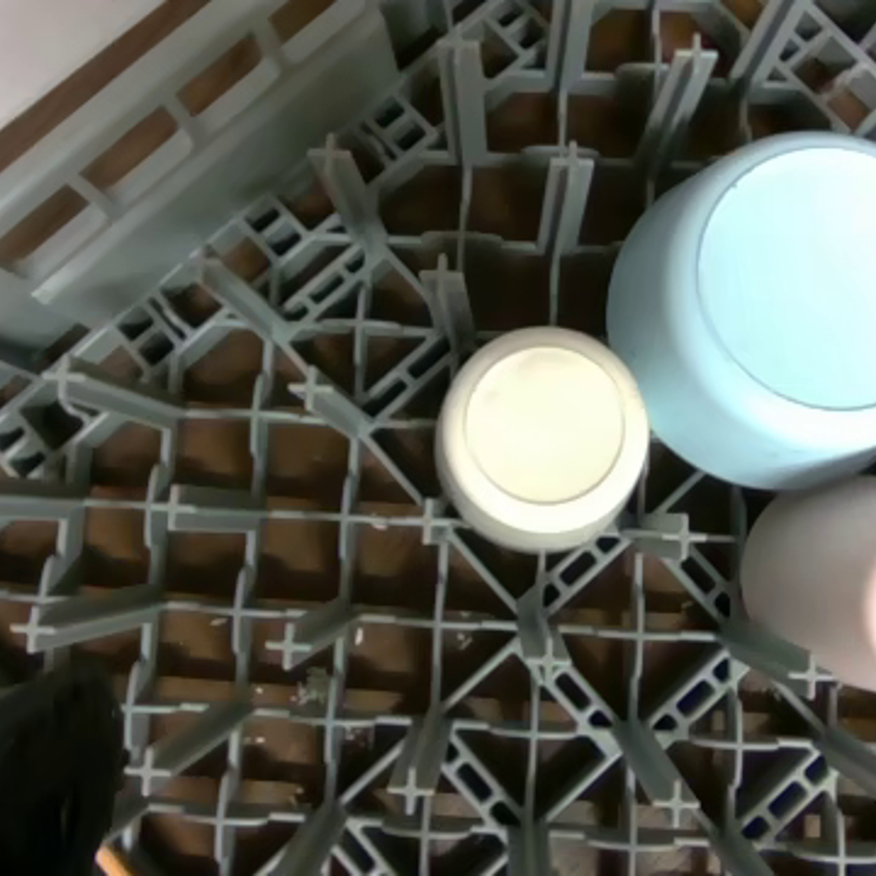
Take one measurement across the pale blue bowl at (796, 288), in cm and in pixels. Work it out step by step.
Real size ≈ 10.0 cm
Edge pixels: (725, 160), (873, 456)
Size in the image = √((873 - 725)² + (456 - 160)²) = 331 px
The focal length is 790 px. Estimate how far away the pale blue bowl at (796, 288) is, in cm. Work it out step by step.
Depth = focal length × real size / size in the image = 790 × 10.0 / 331 = 23.9 cm
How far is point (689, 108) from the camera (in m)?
0.272
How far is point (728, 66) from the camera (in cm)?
33.3
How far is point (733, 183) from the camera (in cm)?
23.4
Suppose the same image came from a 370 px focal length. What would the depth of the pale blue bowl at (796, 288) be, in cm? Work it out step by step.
Depth = focal length × real size / size in the image = 370 × 10.0 / 331 = 11.2 cm
